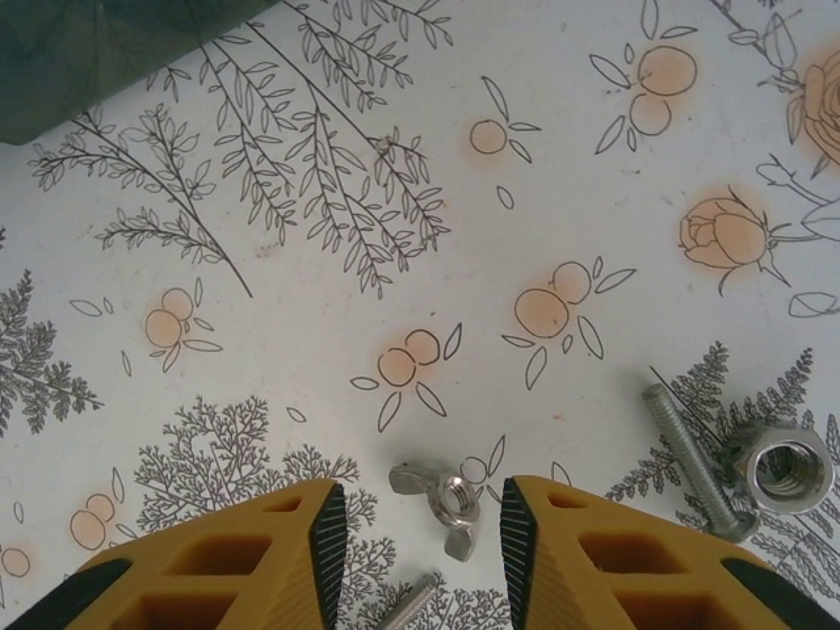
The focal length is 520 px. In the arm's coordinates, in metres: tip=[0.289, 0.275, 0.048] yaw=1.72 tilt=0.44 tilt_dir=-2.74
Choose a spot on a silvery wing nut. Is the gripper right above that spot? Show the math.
Silvery wing nut: pixel (445, 499)
Going straight down, the gripper lands at: (440, 448)
Offset right in the image: about 0.001 m
Offset up in the image: about -0.011 m
Image right, in the arm's axes = (cos(yaw), sin(yaw)) = (cos(1.72), sin(1.72)) = (-0.149, 0.989)
Image up, in the arm's axes = (-sin(yaw), cos(yaw)) = (-0.989, -0.149)
Move = offset right * image right + offset up * image up = 0.001 * (-0.149, 0.989) + (-0.011) * (-0.989, -0.149) = (0.011, 0.003) m
Goal = tip + move = (0.289, 0.275) + (0.011, 0.003) = (0.300, 0.278) m
Distance to move = sqrt(0.011^2 + 0.003^2) = 0.011 m
Lined up (within 0.02 m)? 0.011 < 0.02, so yes
